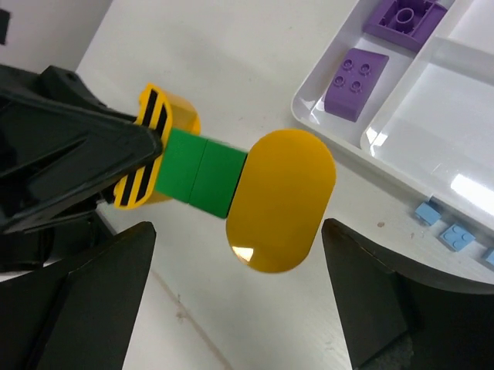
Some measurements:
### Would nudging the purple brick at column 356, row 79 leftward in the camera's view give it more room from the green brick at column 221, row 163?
No.

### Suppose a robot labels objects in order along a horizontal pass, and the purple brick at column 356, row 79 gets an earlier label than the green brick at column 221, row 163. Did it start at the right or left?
Right.

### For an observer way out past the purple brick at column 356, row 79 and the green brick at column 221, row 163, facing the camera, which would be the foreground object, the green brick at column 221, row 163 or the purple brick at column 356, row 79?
The purple brick.

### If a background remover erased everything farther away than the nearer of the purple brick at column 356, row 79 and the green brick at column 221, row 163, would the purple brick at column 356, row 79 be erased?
Yes.

